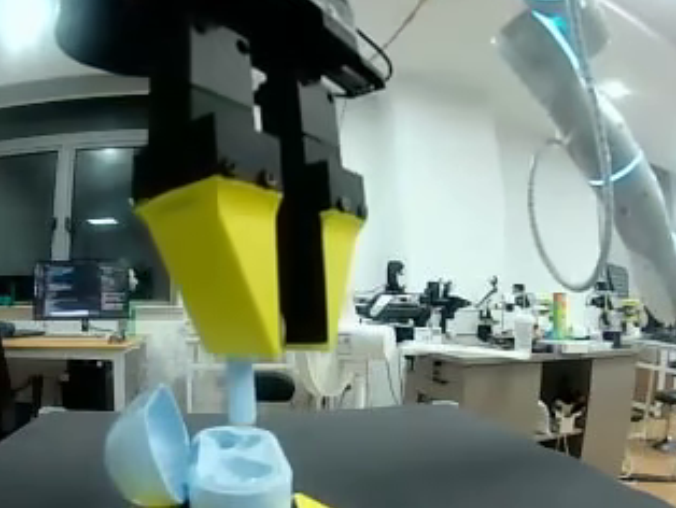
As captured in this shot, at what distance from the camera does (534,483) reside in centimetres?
38.1

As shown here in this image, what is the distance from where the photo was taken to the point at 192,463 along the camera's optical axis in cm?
9.2

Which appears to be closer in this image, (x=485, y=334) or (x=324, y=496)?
(x=324, y=496)

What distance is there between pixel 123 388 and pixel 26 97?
7.186ft

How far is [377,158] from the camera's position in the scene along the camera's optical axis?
2936 mm

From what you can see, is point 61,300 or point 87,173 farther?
point 87,173

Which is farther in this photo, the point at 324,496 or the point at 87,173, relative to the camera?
the point at 87,173

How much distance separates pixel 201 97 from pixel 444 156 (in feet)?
10.127

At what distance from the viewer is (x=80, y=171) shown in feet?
8.659

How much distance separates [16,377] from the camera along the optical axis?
5.601ft

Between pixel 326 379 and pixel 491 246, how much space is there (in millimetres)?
2164

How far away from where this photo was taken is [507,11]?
85.51 inches

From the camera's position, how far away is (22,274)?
8.030 feet

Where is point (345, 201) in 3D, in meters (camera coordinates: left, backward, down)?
(-0.002, -0.117, -0.014)

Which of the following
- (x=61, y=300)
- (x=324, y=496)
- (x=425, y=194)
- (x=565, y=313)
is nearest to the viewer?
(x=324, y=496)

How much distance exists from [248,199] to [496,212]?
3.212 metres

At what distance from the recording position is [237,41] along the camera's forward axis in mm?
98

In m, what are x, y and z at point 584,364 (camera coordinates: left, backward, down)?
(-1.105, -1.738, 0.421)

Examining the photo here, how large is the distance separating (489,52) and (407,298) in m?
1.835

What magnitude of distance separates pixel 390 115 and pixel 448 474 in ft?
9.213

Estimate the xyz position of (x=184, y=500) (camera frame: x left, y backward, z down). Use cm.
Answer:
(3.4, -8.8, 5.6)

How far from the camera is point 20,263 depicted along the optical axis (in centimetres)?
245.2

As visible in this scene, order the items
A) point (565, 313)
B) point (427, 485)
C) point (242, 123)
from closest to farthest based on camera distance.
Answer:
point (242, 123)
point (427, 485)
point (565, 313)
